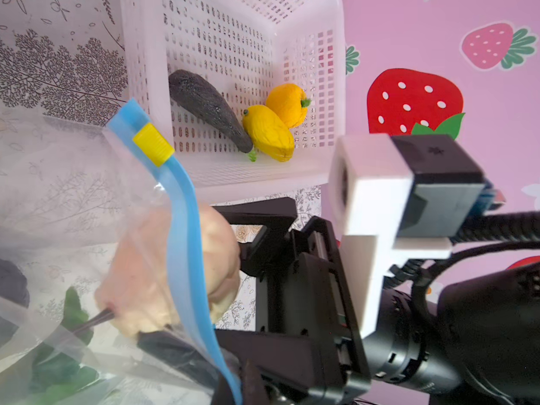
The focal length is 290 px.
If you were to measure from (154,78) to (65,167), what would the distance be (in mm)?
120

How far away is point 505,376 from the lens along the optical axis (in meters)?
0.144

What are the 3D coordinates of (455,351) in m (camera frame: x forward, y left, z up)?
(0.162, -0.097, -0.074)

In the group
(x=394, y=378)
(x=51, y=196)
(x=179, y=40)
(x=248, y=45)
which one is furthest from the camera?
(x=248, y=45)

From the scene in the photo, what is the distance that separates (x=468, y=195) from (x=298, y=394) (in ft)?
0.309

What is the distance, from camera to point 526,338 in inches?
5.35

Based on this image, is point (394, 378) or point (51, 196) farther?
point (51, 196)

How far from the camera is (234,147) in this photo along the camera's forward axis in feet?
1.376

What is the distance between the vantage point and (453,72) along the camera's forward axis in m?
0.563

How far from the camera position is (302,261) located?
0.166 m

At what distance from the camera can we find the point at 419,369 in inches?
6.80

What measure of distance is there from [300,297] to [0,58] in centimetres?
26.7

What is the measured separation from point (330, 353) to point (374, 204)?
0.065 metres

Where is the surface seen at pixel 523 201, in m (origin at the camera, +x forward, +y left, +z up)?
(0.537, -0.423, 0.001)

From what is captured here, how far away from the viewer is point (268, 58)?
0.476m

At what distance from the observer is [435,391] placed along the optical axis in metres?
0.185

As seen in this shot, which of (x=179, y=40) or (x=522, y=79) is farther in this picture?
(x=522, y=79)

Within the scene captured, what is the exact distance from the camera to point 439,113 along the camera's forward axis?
58.2 cm

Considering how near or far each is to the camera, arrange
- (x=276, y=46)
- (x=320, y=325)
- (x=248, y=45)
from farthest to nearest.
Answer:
(x=276, y=46), (x=248, y=45), (x=320, y=325)

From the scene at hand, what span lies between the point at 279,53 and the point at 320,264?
42.9 centimetres

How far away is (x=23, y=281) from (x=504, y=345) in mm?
315

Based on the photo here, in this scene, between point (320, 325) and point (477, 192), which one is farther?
point (320, 325)

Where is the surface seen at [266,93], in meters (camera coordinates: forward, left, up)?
(0.477, 0.009, 0.166)
